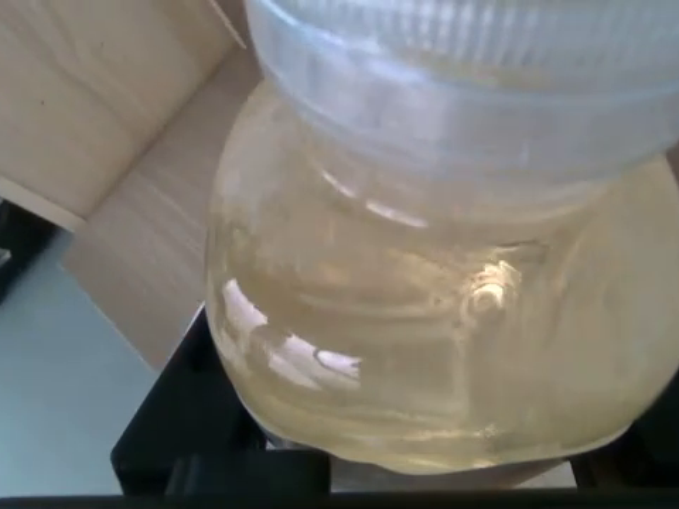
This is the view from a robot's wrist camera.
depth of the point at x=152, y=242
505 mm

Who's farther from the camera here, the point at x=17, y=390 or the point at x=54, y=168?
The point at x=17, y=390

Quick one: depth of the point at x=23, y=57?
439 mm

